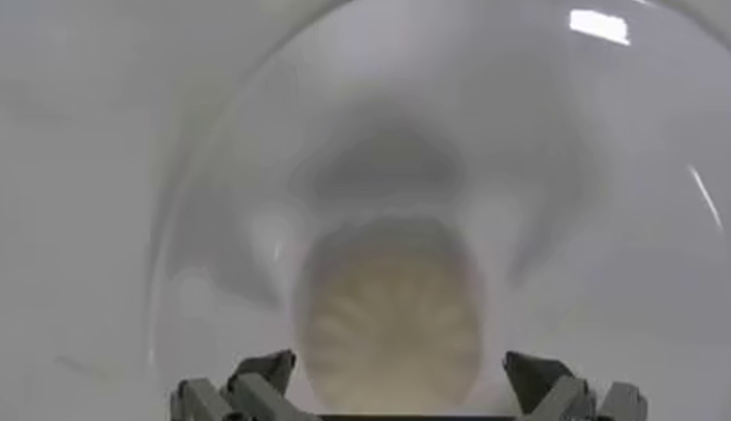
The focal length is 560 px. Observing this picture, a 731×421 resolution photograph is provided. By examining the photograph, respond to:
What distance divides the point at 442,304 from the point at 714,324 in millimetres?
138

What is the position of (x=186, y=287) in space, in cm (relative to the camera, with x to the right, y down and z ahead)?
(-8.0, 3.4, 24.8)

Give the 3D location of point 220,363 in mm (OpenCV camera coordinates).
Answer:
(-66, 70, 254)

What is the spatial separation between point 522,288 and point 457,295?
32 mm

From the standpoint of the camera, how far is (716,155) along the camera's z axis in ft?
0.886

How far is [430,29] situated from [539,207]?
9.7 cm

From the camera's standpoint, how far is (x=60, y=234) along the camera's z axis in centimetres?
25.7

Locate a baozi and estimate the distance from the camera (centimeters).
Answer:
(389, 314), 26.0 centimeters

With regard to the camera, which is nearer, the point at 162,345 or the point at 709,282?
the point at 162,345

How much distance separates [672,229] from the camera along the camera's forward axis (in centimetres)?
27.0

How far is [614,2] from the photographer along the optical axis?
25.9cm

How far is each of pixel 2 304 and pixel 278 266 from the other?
12.7cm

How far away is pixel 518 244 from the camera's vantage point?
266 millimetres

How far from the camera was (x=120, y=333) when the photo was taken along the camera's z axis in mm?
257

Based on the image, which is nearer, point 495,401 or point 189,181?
point 189,181

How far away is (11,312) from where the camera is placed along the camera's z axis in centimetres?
25.5

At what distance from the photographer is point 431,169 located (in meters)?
0.263
